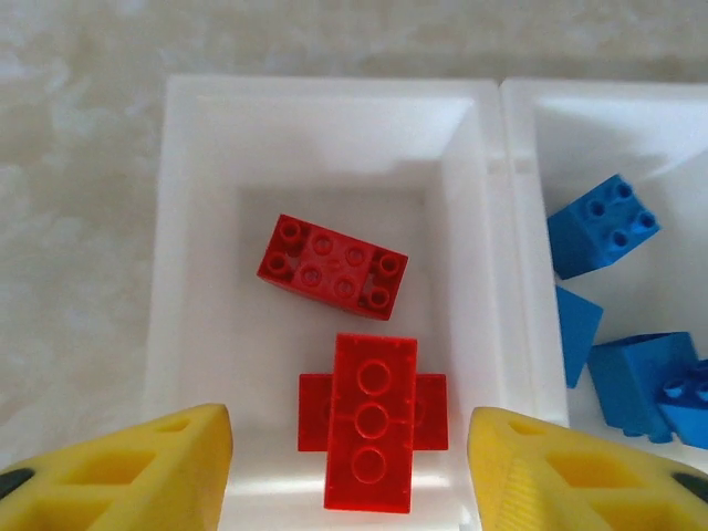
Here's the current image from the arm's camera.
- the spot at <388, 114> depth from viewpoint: 165 millimeters.
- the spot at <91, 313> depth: 211 millimeters.
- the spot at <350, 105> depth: 159 millimeters.
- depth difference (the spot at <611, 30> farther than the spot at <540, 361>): 125 millimeters.
